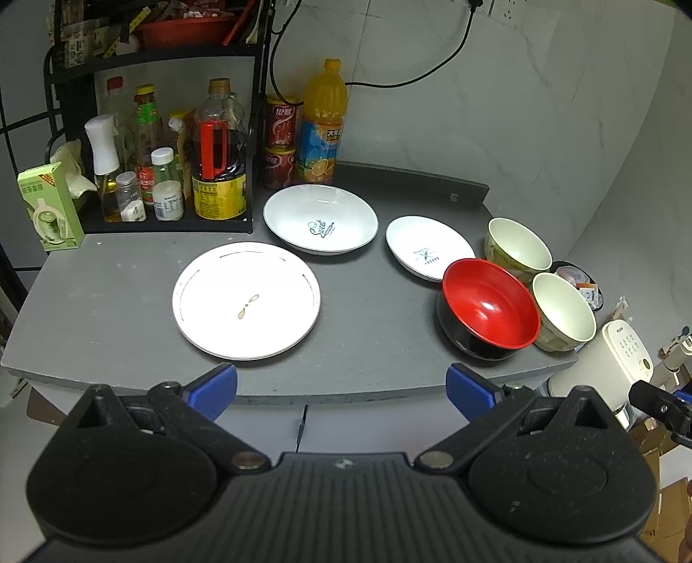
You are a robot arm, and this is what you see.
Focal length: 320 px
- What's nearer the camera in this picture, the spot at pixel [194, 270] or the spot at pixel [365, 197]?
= spot at pixel [194, 270]
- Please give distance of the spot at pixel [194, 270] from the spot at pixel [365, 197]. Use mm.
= 395
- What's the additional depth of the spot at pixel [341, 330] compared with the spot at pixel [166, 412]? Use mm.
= 344
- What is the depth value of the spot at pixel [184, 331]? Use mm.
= 340
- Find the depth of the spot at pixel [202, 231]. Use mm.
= 501
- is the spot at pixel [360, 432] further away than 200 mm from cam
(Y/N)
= Y.
